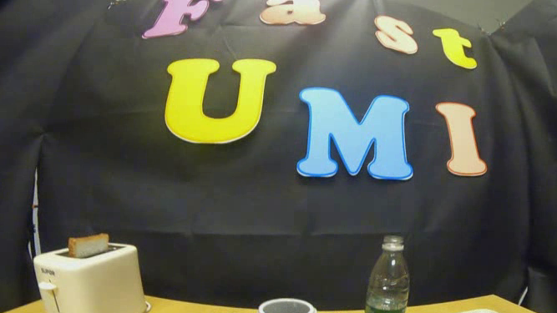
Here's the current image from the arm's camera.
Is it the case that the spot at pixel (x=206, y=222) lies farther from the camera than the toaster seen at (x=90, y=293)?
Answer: Yes
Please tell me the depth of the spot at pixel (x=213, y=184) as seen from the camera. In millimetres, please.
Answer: 699 millimetres
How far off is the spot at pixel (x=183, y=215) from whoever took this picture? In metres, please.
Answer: 0.668 metres
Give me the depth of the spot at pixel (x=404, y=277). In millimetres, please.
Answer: 278 millimetres
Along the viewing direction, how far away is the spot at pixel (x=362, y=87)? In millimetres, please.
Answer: 823 millimetres
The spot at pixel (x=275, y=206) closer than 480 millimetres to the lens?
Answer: No
